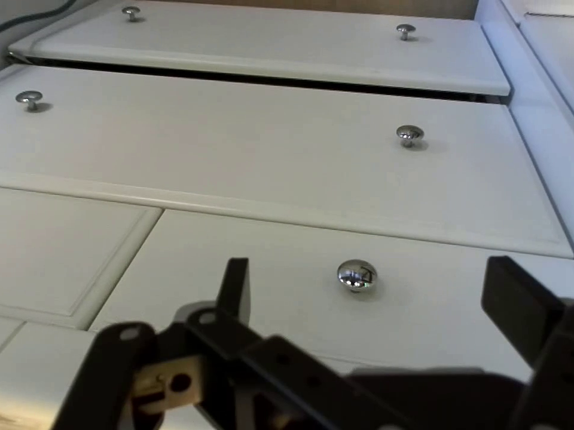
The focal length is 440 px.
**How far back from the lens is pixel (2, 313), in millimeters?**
319

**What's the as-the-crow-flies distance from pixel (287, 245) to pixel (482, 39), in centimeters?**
56.7

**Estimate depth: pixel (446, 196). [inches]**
17.2

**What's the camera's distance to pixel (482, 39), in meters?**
0.726

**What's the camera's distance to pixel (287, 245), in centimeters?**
38.3

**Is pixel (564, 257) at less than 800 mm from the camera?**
yes

